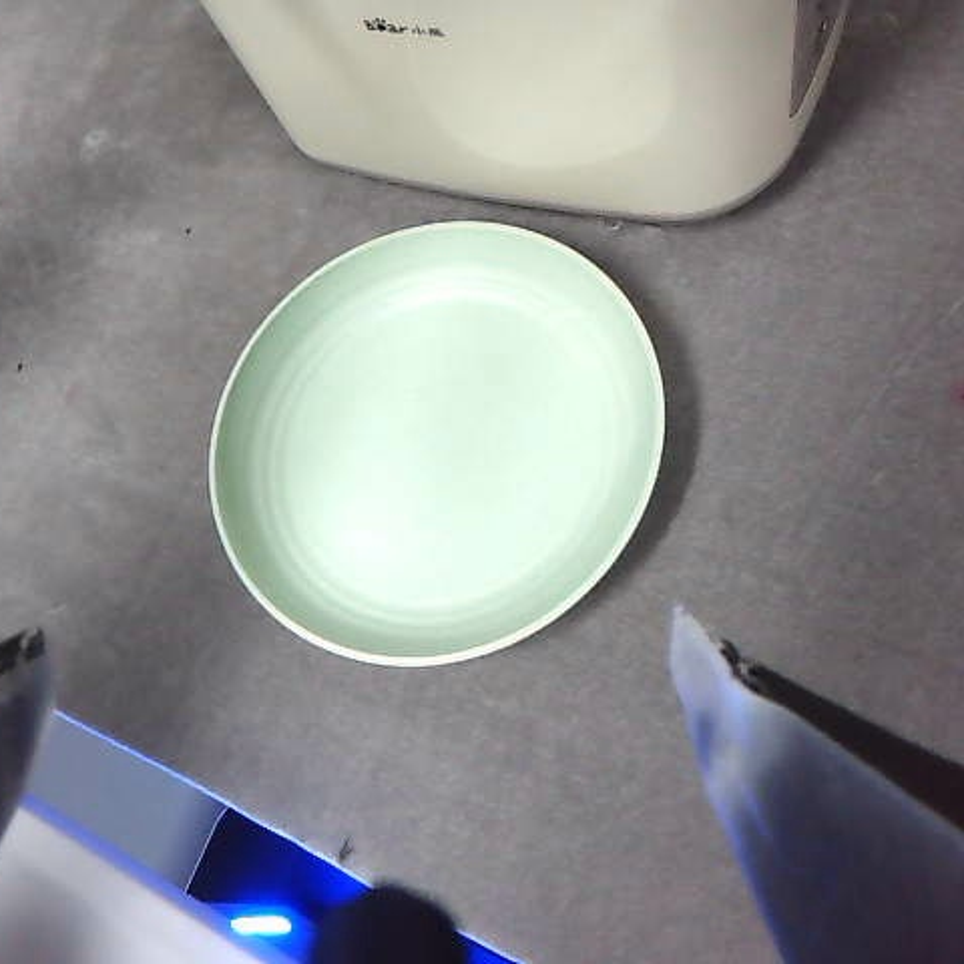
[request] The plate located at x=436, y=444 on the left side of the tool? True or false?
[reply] false
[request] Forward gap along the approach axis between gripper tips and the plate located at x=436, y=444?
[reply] 0.262 metres
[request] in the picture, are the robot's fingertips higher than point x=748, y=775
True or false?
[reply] true
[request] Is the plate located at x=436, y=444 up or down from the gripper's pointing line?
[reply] down
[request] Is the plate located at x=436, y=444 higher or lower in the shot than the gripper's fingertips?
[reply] higher
